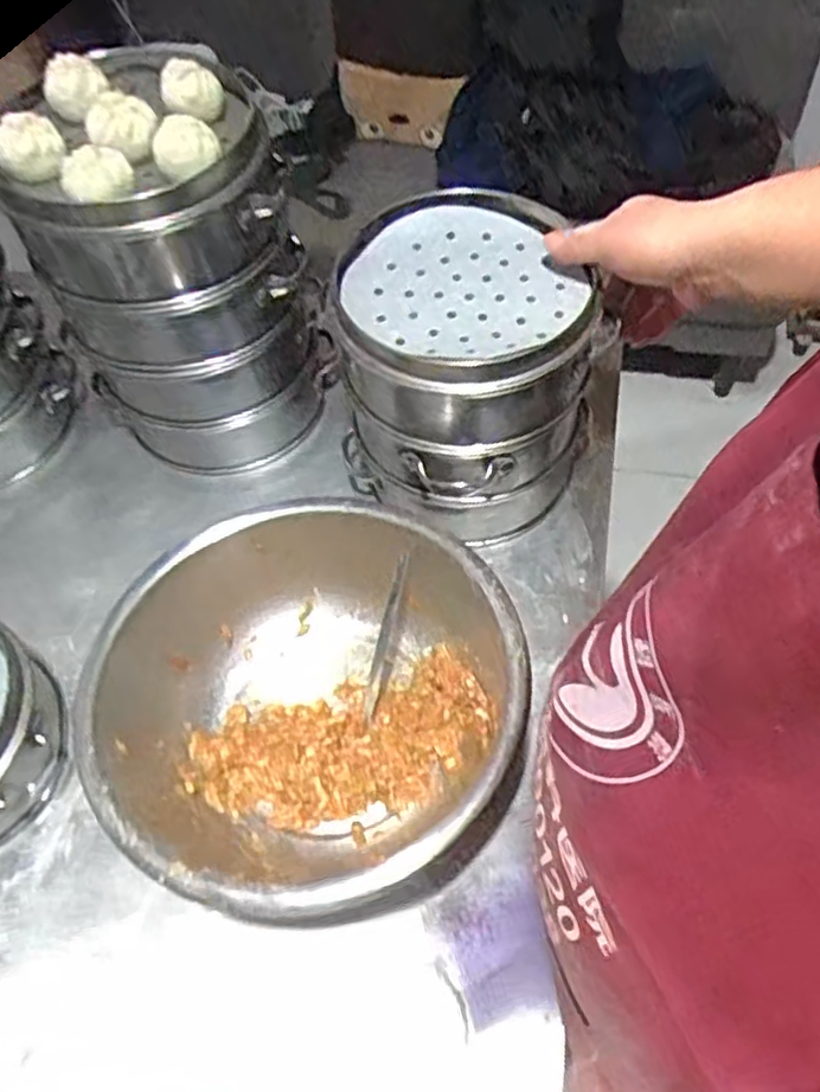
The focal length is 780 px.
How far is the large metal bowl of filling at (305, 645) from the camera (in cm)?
56.3
